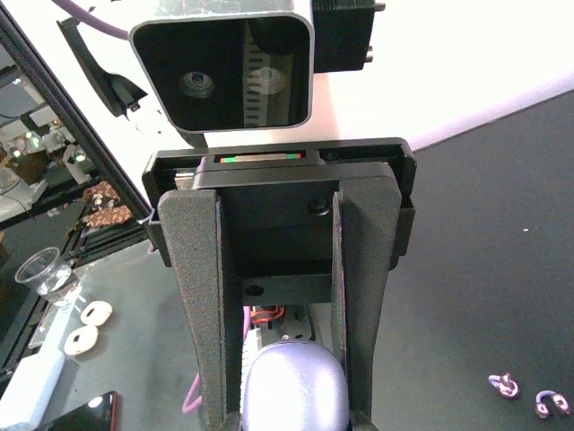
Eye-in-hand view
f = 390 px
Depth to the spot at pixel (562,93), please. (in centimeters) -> 72.6 centimetres
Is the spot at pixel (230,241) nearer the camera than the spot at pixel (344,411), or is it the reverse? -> the spot at pixel (344,411)
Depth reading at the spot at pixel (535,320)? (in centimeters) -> 42.5 centimetres
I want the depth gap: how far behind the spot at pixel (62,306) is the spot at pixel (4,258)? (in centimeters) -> 175.7 centimetres
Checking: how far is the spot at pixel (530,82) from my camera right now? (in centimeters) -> 77.6 centimetres
